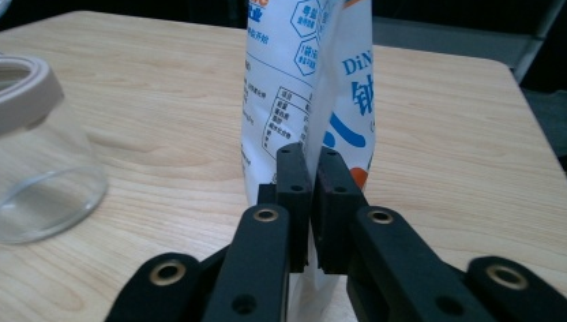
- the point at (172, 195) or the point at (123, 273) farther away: the point at (172, 195)
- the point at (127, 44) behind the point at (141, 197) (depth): 24.6 cm
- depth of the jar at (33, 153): 16.2 cm
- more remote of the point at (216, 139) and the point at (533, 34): the point at (533, 34)
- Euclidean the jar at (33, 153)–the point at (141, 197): 7.2 cm
